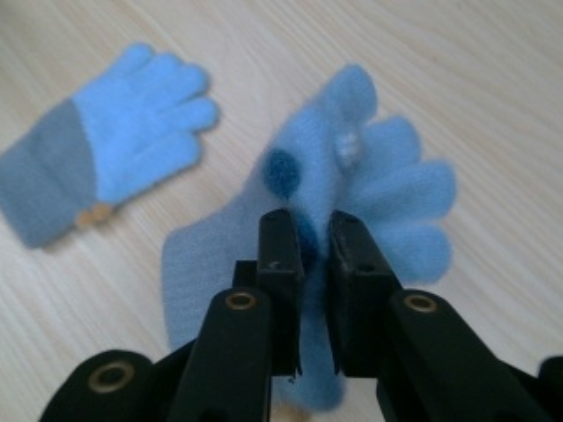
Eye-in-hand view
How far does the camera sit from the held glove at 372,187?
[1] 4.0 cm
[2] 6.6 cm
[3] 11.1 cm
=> [3]
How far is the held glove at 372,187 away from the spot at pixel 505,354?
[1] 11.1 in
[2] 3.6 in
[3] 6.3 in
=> [3]
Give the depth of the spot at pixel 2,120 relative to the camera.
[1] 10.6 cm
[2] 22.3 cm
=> [2]
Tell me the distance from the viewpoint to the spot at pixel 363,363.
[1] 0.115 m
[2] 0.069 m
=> [2]
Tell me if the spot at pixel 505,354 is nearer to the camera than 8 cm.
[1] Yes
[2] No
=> [2]
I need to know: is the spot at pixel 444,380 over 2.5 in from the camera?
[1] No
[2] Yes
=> [1]
